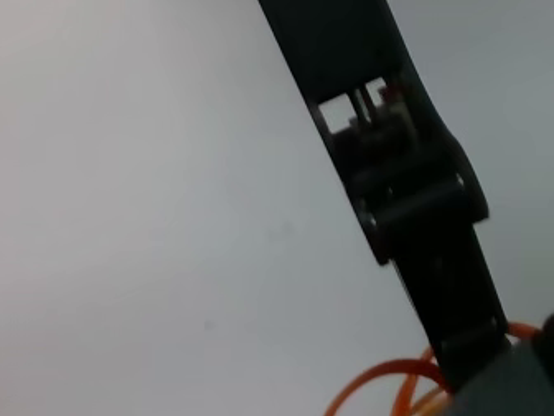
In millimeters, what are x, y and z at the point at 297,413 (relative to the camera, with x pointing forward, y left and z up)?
(357, -7, -71)

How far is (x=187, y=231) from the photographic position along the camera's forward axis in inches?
15.13

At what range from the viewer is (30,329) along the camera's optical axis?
14.73 inches

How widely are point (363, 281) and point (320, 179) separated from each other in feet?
0.148

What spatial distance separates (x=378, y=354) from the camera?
362 mm

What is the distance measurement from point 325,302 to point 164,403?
0.066m

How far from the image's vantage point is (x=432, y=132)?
179mm

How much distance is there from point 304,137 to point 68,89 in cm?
9.9

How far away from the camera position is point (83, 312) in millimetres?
375

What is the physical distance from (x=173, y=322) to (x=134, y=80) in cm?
10.6

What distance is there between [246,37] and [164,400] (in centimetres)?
15.4

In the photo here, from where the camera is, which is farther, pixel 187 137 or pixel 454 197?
pixel 187 137

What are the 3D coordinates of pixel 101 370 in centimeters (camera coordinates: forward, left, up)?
(36.6, 6.1, -5.7)

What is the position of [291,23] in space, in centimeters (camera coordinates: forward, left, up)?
(18.1, -0.2, 3.3)

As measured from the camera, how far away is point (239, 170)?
1.297 ft

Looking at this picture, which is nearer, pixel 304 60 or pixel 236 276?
pixel 304 60

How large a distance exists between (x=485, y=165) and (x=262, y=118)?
9.0 centimetres

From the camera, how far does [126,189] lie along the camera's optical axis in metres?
0.393

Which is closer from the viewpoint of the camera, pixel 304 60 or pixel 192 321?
pixel 304 60

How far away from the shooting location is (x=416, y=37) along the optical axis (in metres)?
0.438

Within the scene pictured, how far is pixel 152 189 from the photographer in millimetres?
392
